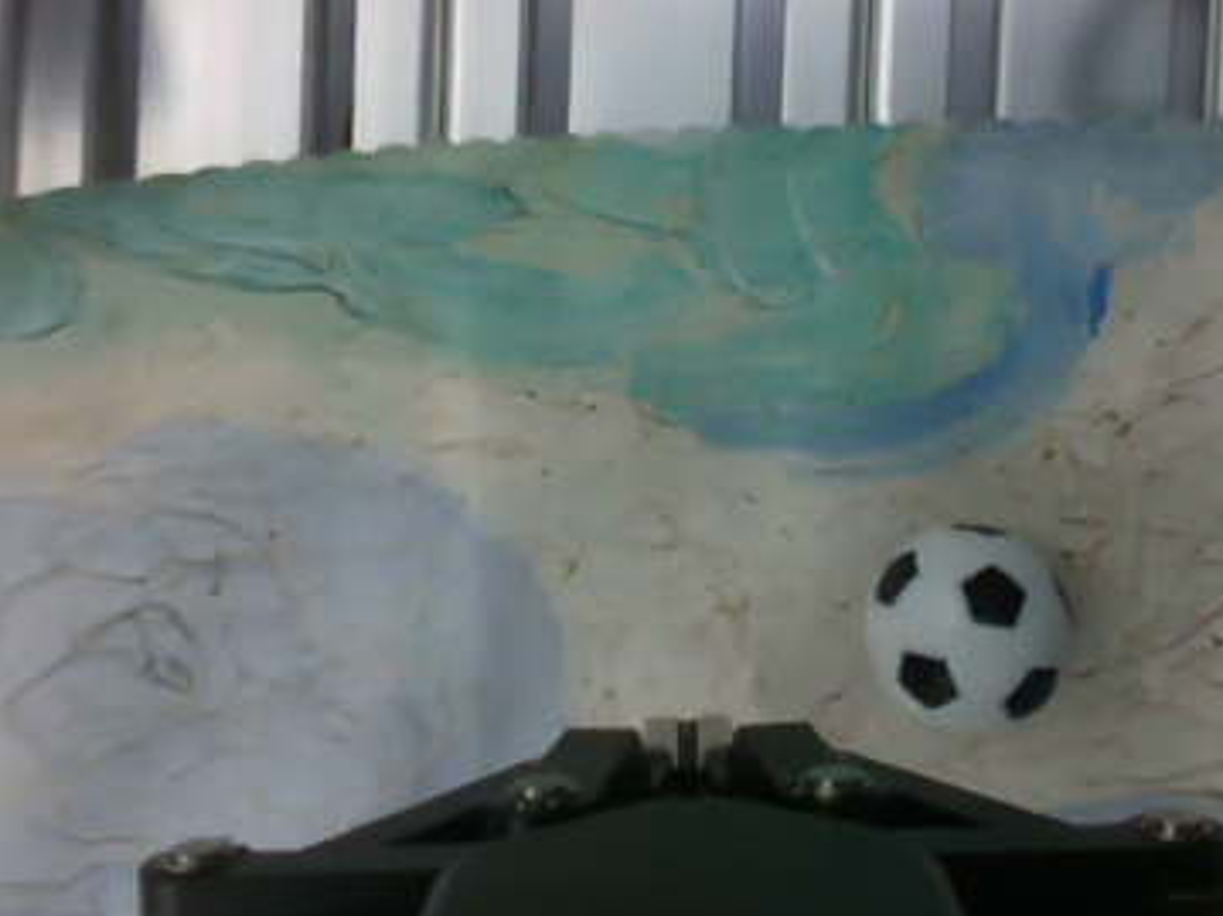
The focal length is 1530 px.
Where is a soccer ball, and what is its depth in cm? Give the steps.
Pixel: (965, 614)
Edge pixels: (967, 526), (967, 733)
Apparent size = 733 - 526 = 207 px
Real size ≈ 3.4 cm
Depth = focal length · real size / apparent size = 1530 · 3.4 / 207 = 25.1 cm
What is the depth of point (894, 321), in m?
0.28
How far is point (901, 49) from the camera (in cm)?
28.1
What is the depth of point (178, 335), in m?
0.28
